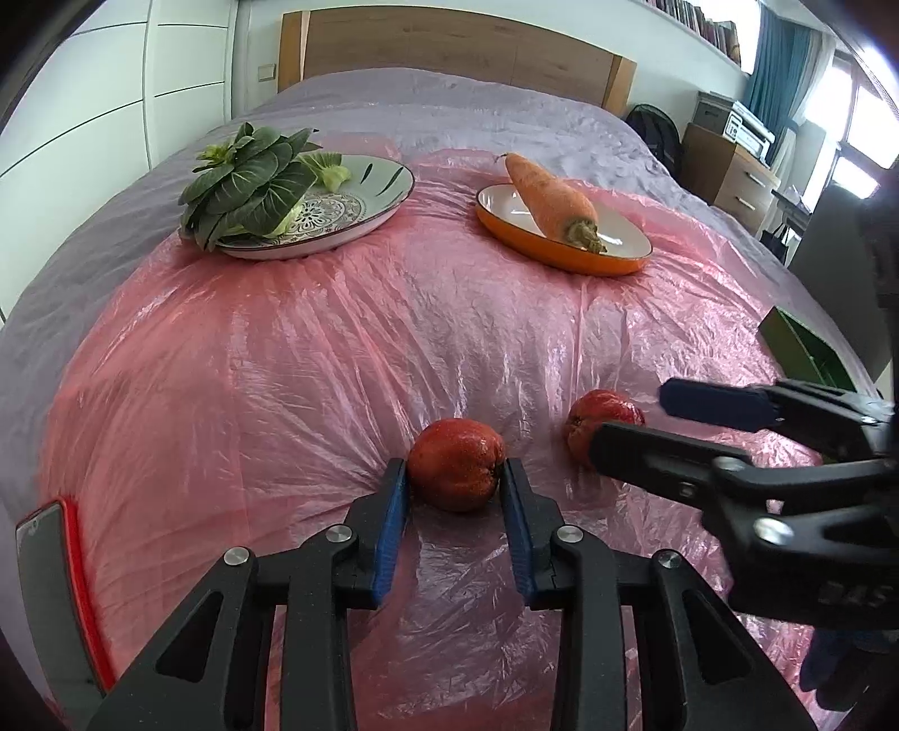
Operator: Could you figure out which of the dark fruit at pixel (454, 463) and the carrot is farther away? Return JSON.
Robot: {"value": "carrot"}
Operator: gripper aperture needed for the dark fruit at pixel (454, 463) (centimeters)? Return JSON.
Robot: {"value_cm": 3.0}
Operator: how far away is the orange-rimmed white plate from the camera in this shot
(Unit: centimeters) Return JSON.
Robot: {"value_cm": 23.9}
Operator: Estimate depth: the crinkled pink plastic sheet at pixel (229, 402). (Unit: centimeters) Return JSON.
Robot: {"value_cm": 11.5}
